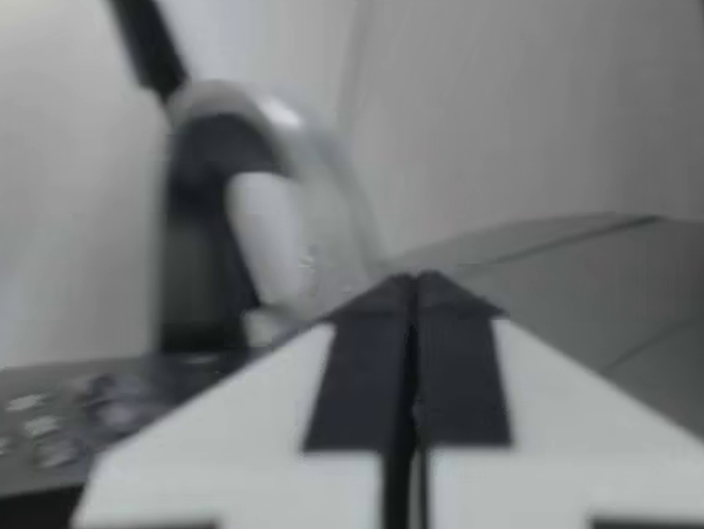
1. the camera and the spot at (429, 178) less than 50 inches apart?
yes
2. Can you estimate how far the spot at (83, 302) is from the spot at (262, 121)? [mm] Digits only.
742
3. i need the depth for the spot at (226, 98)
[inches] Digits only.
8.9
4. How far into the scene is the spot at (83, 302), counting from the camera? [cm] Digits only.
91.4
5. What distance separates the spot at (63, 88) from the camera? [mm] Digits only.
853
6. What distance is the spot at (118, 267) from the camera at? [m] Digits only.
0.907
